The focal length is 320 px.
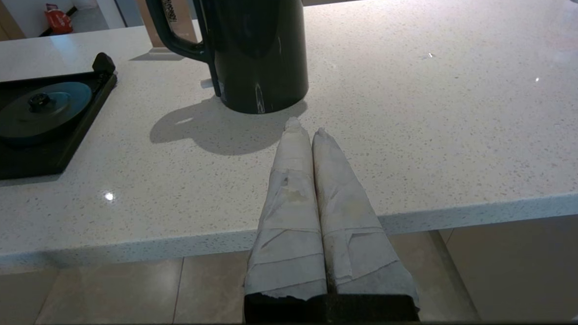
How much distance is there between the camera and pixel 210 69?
0.434 m

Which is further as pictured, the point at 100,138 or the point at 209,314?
the point at 209,314

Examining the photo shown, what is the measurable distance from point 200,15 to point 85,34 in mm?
504

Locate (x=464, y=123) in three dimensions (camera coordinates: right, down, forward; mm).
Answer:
(224, -50, 401)

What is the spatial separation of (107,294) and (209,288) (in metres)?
0.383

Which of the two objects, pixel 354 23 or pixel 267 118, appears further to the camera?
pixel 354 23

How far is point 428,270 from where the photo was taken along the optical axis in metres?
1.116

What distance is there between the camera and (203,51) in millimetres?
420

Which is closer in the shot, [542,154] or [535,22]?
[542,154]

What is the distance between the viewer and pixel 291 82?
1.418 ft

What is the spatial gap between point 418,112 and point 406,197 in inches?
5.84

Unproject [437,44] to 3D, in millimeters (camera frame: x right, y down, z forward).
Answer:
(260, -206, 546)

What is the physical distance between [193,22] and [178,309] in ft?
3.092

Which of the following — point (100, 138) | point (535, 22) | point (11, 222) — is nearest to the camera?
point (11, 222)

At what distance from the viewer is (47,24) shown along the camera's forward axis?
2.752 meters

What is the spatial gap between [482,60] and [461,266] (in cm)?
77.8

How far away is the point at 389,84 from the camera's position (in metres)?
0.472

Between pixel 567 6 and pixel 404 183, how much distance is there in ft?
1.948

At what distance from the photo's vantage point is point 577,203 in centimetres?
32.4

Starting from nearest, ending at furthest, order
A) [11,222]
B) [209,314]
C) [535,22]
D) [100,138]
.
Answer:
[11,222]
[100,138]
[535,22]
[209,314]

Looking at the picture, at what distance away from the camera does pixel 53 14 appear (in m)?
2.688

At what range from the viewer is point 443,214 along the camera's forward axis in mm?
322

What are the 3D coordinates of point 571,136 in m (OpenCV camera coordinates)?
(0.335, -0.031, 0.371)
